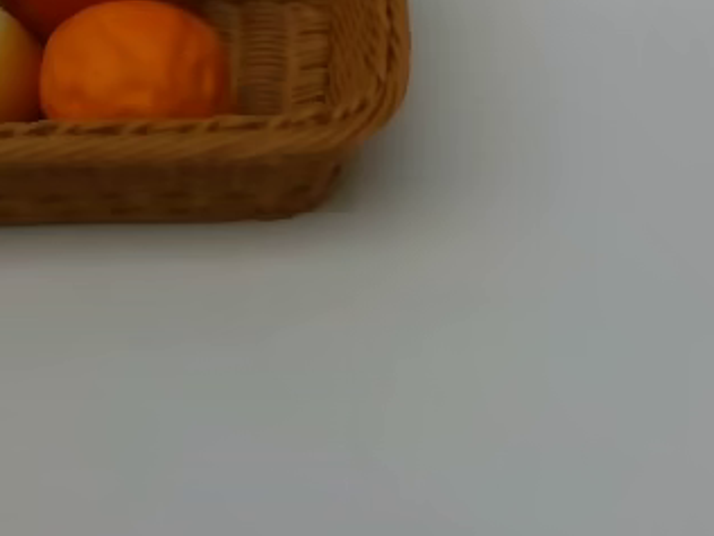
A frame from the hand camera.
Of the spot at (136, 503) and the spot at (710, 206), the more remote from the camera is the spot at (710, 206).
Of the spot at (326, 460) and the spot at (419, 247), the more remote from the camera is the spot at (419, 247).
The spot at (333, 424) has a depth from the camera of 46.1 cm.
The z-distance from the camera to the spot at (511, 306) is 49.8 cm.
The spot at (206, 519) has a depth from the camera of 43.4 cm.
